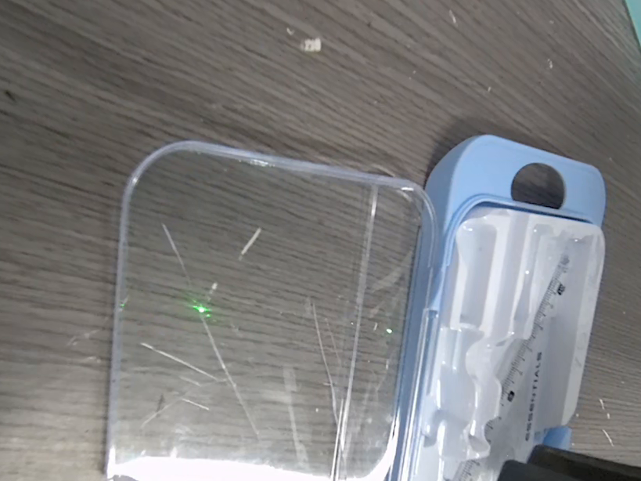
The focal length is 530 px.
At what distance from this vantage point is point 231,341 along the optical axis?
0.502ft

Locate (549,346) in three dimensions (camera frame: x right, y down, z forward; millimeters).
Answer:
(96, 43, 225)

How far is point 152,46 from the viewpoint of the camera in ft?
0.437

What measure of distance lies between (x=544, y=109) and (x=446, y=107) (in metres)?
0.061

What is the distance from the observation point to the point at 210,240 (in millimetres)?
146

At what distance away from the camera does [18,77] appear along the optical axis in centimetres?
11.6

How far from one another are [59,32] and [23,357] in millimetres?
70

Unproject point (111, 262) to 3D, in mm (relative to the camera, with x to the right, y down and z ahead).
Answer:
(-53, 5, 131)

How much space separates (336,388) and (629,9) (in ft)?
0.712

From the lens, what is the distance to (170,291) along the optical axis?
0.461 ft

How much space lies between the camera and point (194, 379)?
0.482 feet

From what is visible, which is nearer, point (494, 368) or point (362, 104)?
point (362, 104)

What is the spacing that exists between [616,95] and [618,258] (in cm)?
7.9

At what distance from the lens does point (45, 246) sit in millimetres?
121

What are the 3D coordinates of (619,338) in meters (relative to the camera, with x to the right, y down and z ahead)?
(0.169, 0.053, 0.303)

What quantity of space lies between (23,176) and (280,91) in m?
0.072

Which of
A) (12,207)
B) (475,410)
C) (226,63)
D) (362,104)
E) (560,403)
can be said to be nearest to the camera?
(12,207)

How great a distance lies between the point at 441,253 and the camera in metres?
0.191

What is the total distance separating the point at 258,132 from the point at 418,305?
8.5 cm

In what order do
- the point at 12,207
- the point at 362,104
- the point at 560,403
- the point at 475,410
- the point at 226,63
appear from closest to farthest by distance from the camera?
the point at 12,207, the point at 226,63, the point at 362,104, the point at 475,410, the point at 560,403

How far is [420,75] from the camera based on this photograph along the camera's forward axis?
0.188 meters

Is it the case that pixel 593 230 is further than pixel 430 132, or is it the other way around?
pixel 593 230
